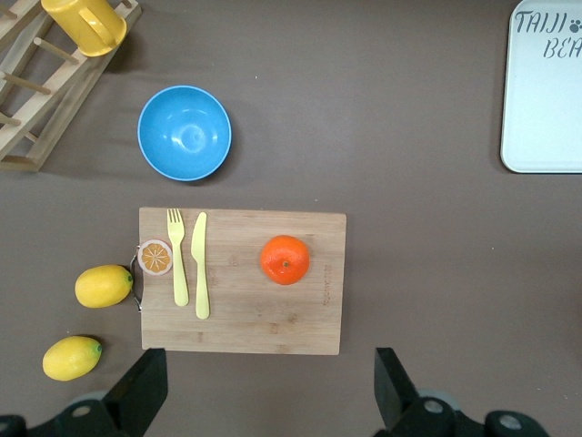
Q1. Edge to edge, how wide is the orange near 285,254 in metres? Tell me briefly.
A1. 0.071 m wide.

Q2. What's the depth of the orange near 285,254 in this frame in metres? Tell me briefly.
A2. 0.512 m or so.

